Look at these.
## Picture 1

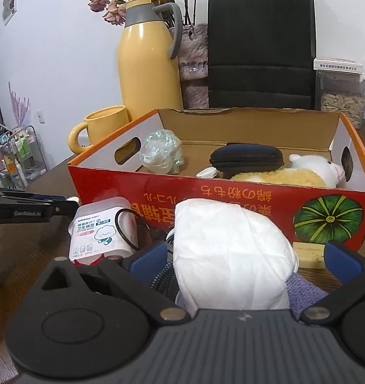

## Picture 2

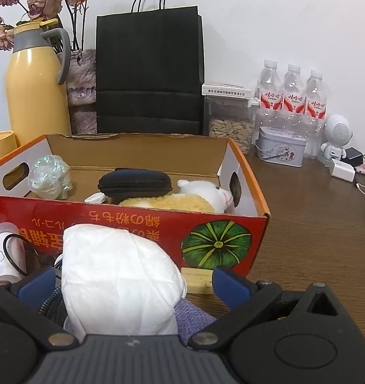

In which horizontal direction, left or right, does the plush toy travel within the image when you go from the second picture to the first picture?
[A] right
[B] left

[A]

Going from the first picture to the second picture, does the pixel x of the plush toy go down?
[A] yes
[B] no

[A]

